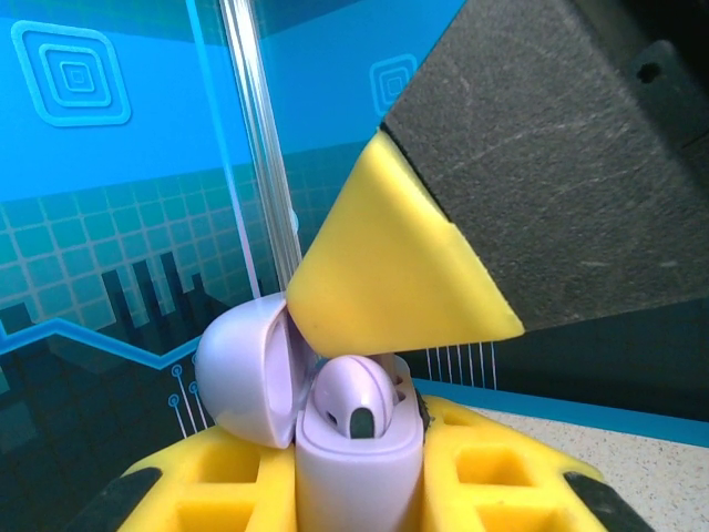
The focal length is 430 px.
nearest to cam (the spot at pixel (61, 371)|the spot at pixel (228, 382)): the spot at pixel (228, 382)
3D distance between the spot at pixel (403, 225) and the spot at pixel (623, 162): 3 centimeters
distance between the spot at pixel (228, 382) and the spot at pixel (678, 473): 58 centimeters
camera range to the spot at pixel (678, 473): 46 centimeters
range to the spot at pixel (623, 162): 5 centimeters
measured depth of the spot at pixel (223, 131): 71 centimeters
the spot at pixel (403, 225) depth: 6 centimeters
